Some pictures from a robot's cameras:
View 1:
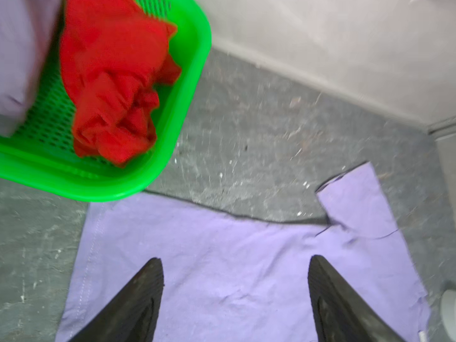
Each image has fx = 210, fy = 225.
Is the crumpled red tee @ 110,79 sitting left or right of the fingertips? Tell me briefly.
Hmm, left.

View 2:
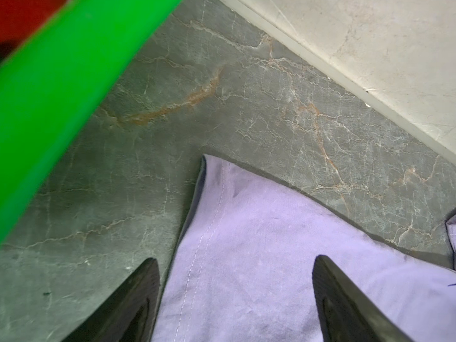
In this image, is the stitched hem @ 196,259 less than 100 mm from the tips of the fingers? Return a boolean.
True

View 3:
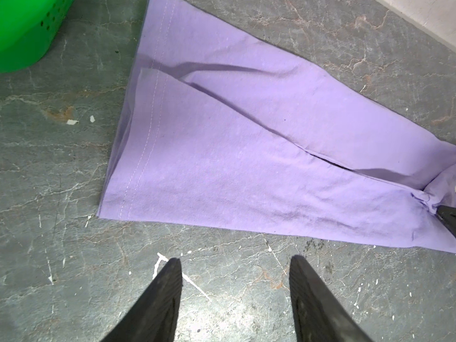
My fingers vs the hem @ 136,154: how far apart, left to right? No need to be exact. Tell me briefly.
From here, 87 mm left.

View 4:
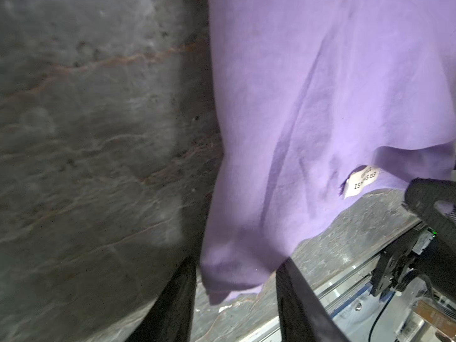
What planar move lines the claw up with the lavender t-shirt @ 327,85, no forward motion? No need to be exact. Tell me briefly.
32 mm right and 74 mm up.

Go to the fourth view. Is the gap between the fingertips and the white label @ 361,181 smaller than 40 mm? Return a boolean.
False

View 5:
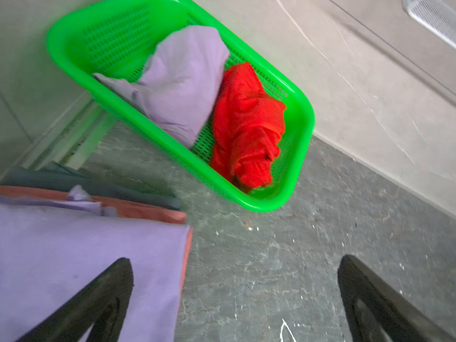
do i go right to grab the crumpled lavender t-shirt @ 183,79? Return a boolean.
False

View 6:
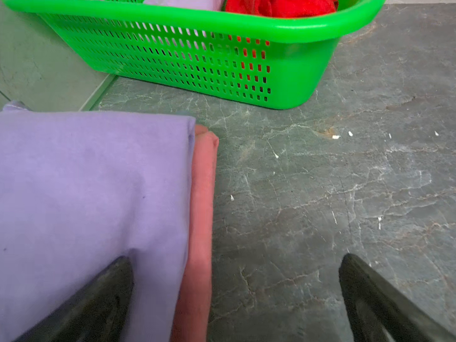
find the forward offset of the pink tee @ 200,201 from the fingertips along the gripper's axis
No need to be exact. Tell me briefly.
That'd be 31 mm.

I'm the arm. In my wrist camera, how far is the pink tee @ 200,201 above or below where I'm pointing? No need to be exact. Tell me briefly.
Around 14 mm up, I think.

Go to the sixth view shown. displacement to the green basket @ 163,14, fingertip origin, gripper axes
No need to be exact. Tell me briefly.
It needs 49 mm left, 102 mm up and 113 mm forward.

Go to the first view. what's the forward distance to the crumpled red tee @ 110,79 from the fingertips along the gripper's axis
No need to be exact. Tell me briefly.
I'd say 156 mm.

